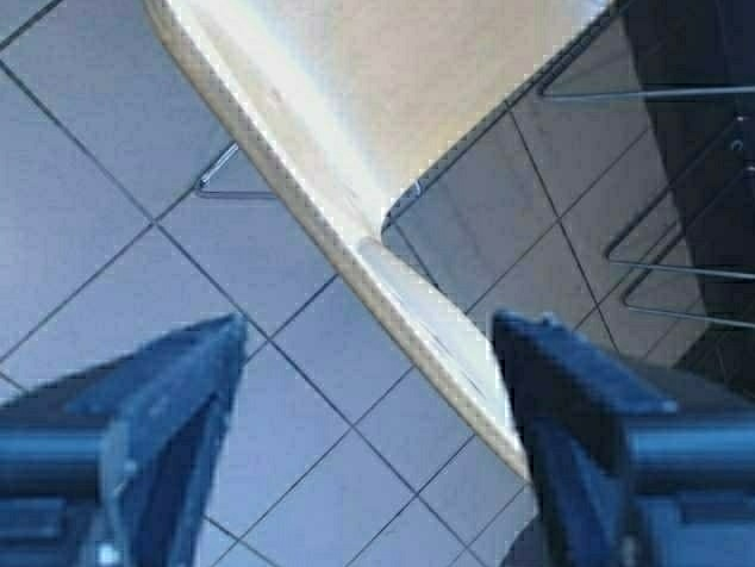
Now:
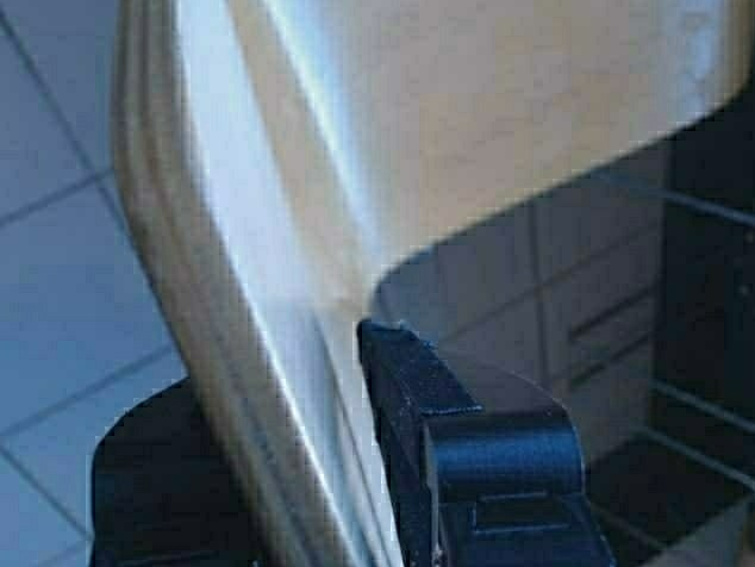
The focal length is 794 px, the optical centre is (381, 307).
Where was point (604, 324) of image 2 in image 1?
[632, 235]
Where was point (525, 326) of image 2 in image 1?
[558, 256]
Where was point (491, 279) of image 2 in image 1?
[510, 220]
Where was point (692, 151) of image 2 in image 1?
[657, 53]
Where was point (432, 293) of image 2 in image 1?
[461, 246]
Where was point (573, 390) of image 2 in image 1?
[624, 304]
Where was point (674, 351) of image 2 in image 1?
[710, 243]
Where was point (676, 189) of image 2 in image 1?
[655, 91]
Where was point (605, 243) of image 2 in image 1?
[604, 159]
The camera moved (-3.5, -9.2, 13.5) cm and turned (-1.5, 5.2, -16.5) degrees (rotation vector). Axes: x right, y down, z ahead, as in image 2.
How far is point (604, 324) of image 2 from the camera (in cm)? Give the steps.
In image 1: (632, 235)
Lens distortion: small
With the camera's turn undone = (632, 235) rotated by (1.5, -5.2, 16.5) degrees = (569, 279)
Shift in y = 279 - 324 = -45 px
Pixels from centre = 279 - 307 = -28 px
Depth = (focal length × move down - pixels from centre × move ahead) / shift = (794 × (-9.2) - (-28) × 13.5) / (-45) = (-7304.8 - (-378)) / (-45) = -6926.8 / (-45) = 153.9 cm
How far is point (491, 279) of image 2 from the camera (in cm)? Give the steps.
In image 1: (510, 220)
Lens distortion: small
With the camera's turn undone = (510, 220) rotated by (1.5, -5.2, 16.5) degrees = (460, 230)
Shift in y = 230 - 279 = -49 px
Pixels from centre = 230 - 307 = -77 px
Depth = (focal length × move down - pixels from centre × move ahead) / shift = (794 × (-9.2) - (-77) × 13.5) / (-49) = (-7304.8 - (-1039.5)) / (-49) = -6265.3 / (-49) = 127.9 cm
